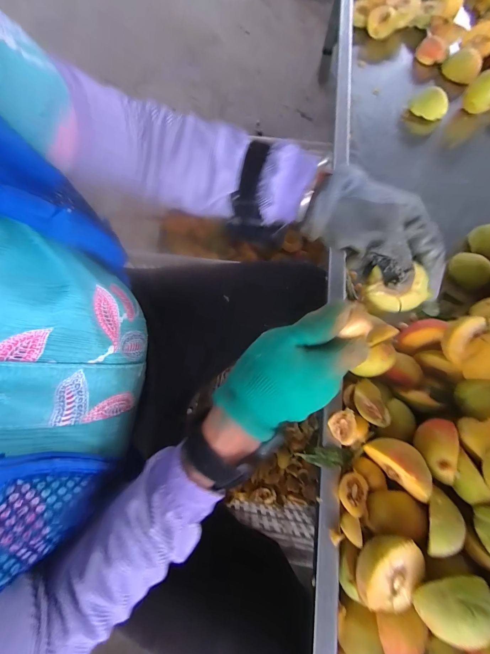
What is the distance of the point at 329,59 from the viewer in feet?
3.68

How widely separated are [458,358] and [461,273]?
18.3 cm

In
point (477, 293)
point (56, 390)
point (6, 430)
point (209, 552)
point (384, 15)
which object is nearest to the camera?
point (6, 430)

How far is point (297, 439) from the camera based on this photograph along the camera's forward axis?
0.66 meters

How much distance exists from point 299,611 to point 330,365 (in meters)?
0.31

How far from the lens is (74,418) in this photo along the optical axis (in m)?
0.20

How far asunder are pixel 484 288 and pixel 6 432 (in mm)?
559

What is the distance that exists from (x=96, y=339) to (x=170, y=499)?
13.1cm

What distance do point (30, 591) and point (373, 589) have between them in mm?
260

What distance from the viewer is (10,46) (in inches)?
6.38

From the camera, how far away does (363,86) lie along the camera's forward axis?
0.56 m

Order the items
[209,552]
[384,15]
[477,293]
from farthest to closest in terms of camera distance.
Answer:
1. [384,15]
2. [477,293]
3. [209,552]

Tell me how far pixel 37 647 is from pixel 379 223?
38.2cm

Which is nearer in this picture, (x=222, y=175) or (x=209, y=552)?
(x=222, y=175)

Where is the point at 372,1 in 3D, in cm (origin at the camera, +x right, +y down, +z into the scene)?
(26.4, -67.5, 58.2)

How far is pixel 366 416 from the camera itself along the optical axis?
296 mm

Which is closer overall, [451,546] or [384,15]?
[451,546]

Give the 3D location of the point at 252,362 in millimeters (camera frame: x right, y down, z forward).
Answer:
(5, 27, 210)

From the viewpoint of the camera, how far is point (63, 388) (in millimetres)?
200

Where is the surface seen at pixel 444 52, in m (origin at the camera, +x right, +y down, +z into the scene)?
(0.403, -0.553, 0.565)

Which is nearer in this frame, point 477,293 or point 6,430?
point 6,430

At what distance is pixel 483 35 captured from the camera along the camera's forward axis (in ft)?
1.82

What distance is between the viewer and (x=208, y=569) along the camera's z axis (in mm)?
345
